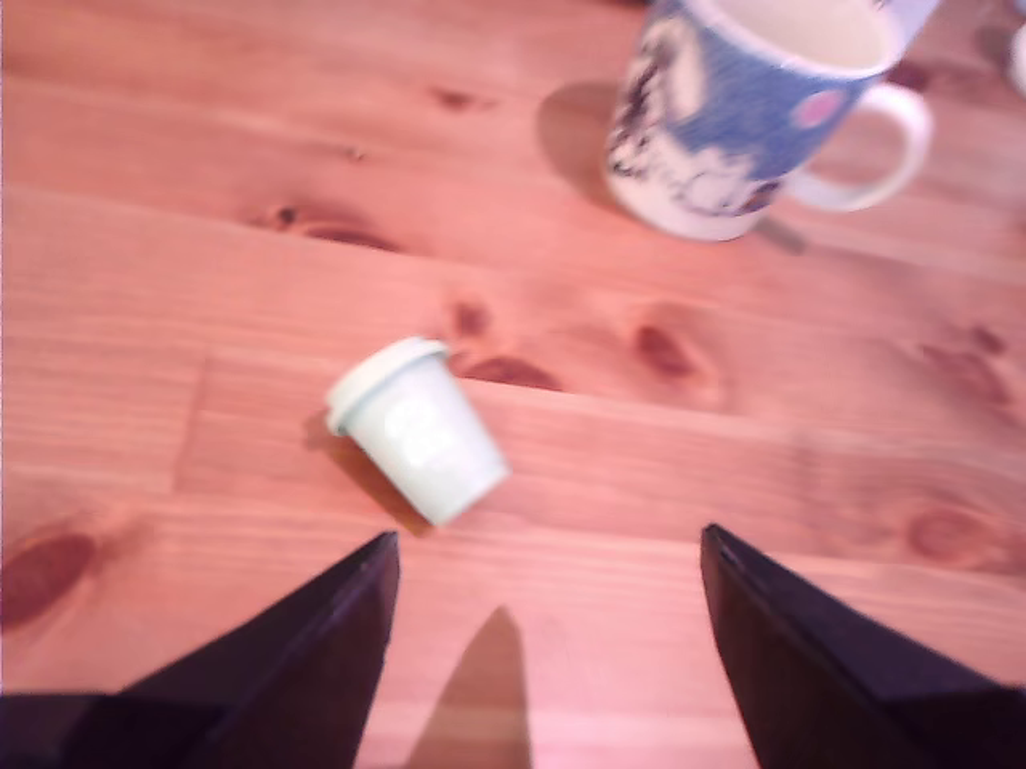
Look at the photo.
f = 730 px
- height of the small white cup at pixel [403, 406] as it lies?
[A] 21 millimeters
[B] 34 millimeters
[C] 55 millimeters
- B
